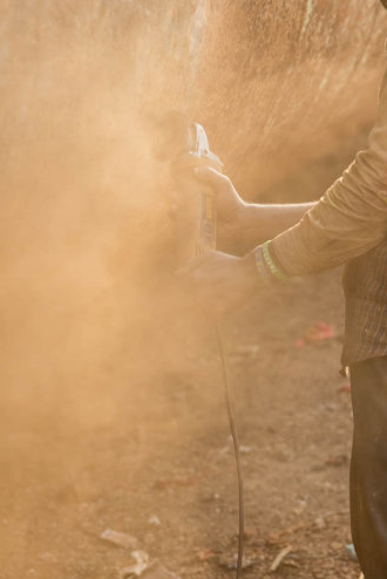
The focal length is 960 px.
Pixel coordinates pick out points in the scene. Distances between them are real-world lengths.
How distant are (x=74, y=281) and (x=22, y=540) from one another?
1391 mm

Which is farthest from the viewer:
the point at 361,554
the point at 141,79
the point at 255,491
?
the point at 255,491

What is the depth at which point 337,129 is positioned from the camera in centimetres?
510

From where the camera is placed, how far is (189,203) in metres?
2.63

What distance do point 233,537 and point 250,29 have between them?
201 cm

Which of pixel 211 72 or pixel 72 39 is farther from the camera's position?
pixel 211 72

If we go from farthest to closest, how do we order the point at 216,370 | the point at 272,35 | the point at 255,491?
the point at 216,370 → the point at 255,491 → the point at 272,35

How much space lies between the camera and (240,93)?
11.1ft

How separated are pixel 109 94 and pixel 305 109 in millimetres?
1790

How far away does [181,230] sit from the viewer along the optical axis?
2.67 m

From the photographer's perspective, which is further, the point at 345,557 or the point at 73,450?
the point at 73,450

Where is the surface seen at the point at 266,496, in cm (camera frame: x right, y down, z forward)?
(33, 93, 427)

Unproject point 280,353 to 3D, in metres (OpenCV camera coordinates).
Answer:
(0.54, 0.40, 5.96)

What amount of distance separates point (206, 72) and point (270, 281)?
3.33 feet

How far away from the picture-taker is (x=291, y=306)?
6666 millimetres

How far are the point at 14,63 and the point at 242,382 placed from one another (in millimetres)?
3603

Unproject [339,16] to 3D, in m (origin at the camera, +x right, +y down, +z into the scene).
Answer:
(0.60, -1.12, 3.95)

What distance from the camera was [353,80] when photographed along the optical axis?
4.52m

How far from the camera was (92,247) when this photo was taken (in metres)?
2.92

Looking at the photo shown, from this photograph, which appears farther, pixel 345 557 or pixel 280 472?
pixel 280 472

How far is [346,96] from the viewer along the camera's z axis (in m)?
4.61

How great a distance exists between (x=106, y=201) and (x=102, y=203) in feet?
0.04

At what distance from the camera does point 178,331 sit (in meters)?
6.15
